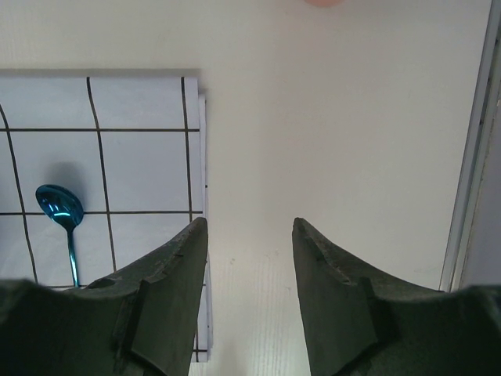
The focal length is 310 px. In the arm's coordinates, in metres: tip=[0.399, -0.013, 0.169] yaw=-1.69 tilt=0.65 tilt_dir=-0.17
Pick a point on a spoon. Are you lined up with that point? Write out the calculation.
Spoon: at (58, 203)
Where the gripper would land, going straight down: (243, 165)
Gap right in the picture ~ -0.169 m
Gap up in the picture ~ -0.028 m
Picture right, in the arm's axes = (cos(yaw), sin(yaw)) = (cos(-1.69), sin(-1.69)) = (-0.119, -0.993)
Picture up, in the arm's axes = (-sin(yaw), cos(yaw)) = (0.993, -0.119)
Move = gap right * picture right + gap up * picture up = -0.169 * (-0.119, -0.993) + (-0.028) * (0.993, -0.119) = (-0.008, 0.171) m
New position = tip + move = (0.399, -0.013) + (-0.008, 0.171) = (0.391, 0.158) m
Distance to move = sqrt((-0.008)**2 + 0.171**2) = 0.171 m
Lined up (within 0.02 m)? 0.171 >= 0.02, so no
